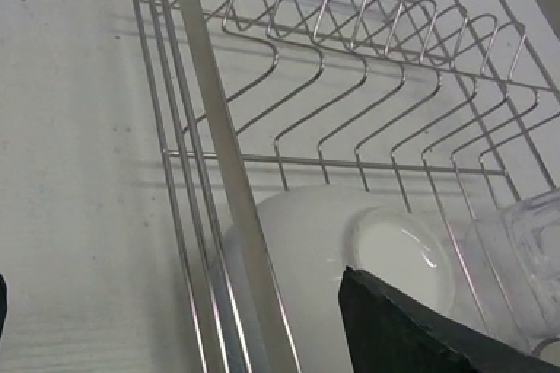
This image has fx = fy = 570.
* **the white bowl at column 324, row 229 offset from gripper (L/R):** 55 mm to the right.
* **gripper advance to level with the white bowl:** 61 mm.
